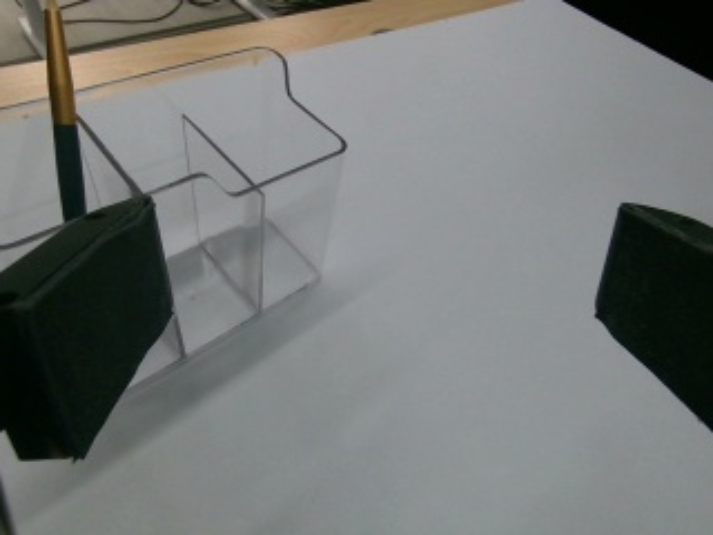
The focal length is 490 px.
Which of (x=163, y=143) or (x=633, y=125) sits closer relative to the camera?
(x=163, y=143)

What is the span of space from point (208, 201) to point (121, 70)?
1.020 ft

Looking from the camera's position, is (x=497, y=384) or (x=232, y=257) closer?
(x=232, y=257)

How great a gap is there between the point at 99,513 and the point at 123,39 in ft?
6.008

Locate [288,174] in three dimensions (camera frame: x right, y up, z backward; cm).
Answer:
(-2.5, 3.4, -17.8)

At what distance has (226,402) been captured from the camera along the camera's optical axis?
8.21 inches

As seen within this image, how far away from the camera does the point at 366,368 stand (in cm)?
22.9

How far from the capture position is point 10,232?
0.182m

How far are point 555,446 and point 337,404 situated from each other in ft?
0.331

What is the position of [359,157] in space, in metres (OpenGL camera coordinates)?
(0.002, 0.076, -0.335)

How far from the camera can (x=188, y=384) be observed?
8.29 inches

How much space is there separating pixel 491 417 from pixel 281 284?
11.6 cm

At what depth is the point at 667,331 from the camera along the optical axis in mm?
78

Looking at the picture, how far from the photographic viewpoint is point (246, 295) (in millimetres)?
215

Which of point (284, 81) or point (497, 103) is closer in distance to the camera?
point (284, 81)

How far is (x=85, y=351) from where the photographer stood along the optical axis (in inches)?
2.69

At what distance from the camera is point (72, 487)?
0.178 m

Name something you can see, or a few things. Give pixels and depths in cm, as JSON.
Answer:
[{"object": "pen", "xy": [61, 123], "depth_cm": 16.0}]
